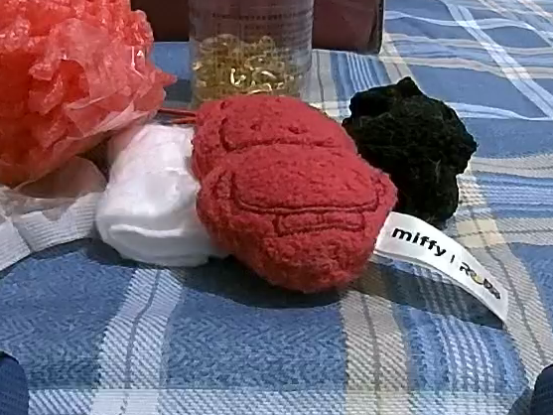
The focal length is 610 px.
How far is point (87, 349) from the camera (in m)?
0.116
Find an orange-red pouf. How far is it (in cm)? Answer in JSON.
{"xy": [53, 68], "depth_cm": 12.5}
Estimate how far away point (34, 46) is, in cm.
12.6
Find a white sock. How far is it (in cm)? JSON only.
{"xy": [146, 220], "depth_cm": 14.1}
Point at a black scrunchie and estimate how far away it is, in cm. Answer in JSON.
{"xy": [411, 135], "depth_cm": 15.5}
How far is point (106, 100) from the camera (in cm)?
13.7
